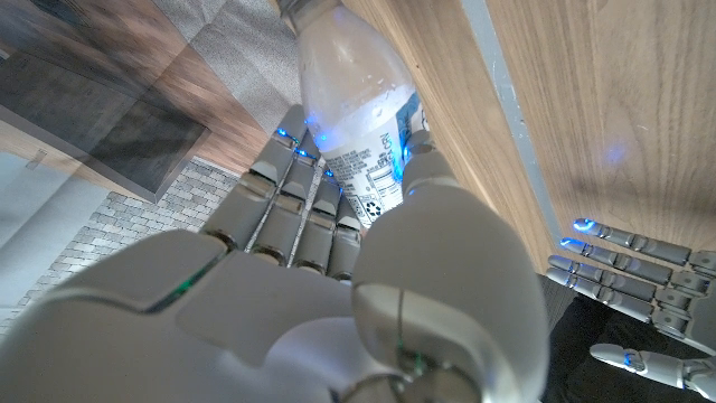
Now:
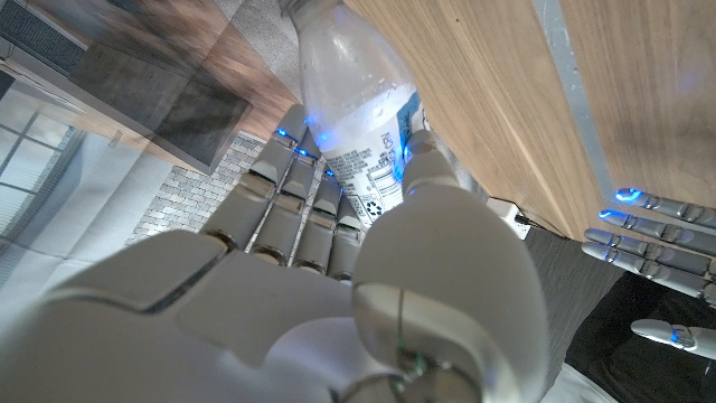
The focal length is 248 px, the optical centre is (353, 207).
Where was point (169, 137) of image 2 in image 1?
[107, 159]
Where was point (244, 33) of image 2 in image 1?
[204, 56]
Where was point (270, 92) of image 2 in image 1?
[230, 117]
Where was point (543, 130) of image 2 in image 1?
[496, 171]
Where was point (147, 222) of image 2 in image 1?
[70, 256]
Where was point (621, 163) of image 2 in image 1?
[563, 205]
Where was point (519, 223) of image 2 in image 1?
hidden
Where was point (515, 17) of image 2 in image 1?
[468, 70]
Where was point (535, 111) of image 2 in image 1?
[489, 153]
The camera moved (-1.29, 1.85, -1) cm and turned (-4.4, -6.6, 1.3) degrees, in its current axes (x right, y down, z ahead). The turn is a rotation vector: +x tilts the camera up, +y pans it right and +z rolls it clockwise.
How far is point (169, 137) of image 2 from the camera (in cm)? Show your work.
In image 1: (107, 159)
Lens distortion: small
Corrected for the turn = (107, 159) rotated by (4.4, 6.6, -1.3) degrees = (154, 150)
Parallax in x = 154 - 169 = -15 px
Pixels from centre = 154 - 353 = -199 px
Depth = (focal length * move right - pixels from centre * move ahead) / parallax = (248 * (-1.29) - (-199) * (-1)) / (-15) = (-319.92 - 199) / (-15) = -518.92 / (-15) = 34.6 cm
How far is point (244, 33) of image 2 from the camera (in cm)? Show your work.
In image 1: (204, 56)
Lens distortion: small, but non-square pixels can throw off triangulation
Depth ≈ 36.7 cm
